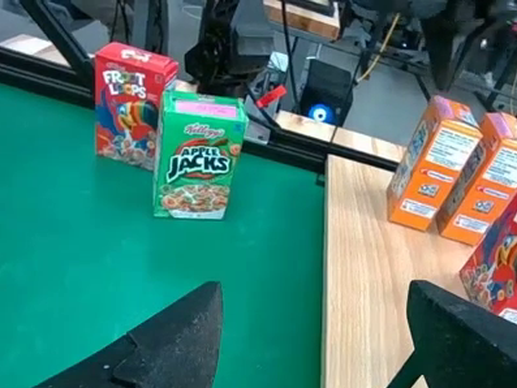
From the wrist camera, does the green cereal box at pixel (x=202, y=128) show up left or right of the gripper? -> To center on the green cereal box at pixel (x=202, y=128), the arm must translate left.
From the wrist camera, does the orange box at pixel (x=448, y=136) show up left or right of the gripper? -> To center on the orange box at pixel (x=448, y=136), the arm must translate right.
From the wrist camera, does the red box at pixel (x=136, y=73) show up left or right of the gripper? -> To center on the red box at pixel (x=136, y=73), the arm must translate left.
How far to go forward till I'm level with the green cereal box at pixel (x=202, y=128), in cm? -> The axial distance from the jaws to the green cereal box at pixel (x=202, y=128) is 29.2 cm.
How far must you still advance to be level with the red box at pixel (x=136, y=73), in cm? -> The forward distance from the fingertips along the approach axis to the red box at pixel (x=136, y=73) is 36.2 cm.
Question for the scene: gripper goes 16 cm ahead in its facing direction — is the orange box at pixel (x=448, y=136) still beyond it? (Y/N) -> Y.
